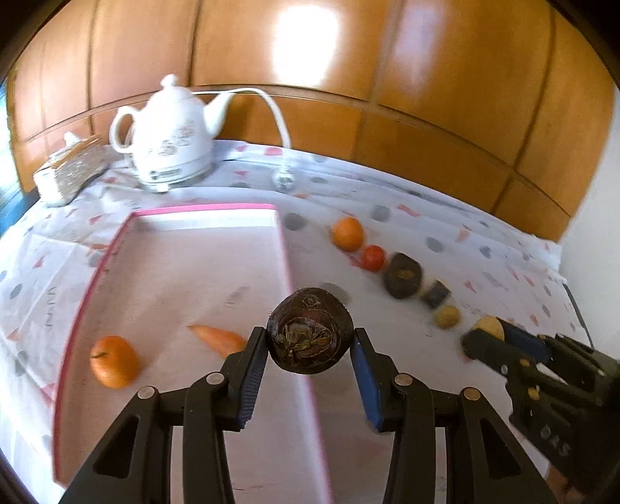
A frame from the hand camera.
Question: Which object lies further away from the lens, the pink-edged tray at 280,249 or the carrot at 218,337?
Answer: Comparing the carrot at 218,337 and the pink-edged tray at 280,249, the more distant object is the pink-edged tray.

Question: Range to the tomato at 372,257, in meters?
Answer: The tomato at 372,257 sits 0.256 m from the camera.

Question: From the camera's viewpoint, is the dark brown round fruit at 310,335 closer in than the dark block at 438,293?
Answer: Yes

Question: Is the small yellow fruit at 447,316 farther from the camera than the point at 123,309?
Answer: Yes

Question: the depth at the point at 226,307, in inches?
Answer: The point at 226,307 is at a depth of 7.7 in.

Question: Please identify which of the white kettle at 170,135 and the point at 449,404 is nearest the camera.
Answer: Between the white kettle at 170,135 and the point at 449,404, the lens is nearest to the point at 449,404.

